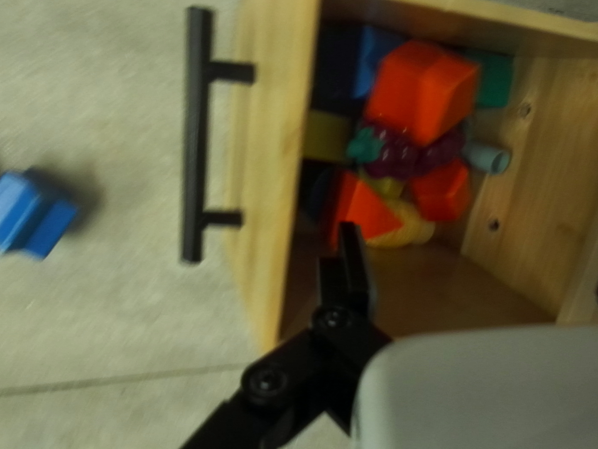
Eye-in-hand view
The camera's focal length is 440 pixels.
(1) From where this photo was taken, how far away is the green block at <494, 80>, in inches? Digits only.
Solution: 11.4
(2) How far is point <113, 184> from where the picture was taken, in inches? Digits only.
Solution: 11.4
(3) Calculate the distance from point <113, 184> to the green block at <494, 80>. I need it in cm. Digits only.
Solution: 25.7
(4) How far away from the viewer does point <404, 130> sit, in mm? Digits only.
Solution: 243
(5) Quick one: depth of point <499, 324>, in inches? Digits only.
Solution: 9.5
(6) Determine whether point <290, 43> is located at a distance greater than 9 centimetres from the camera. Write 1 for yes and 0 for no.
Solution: 1
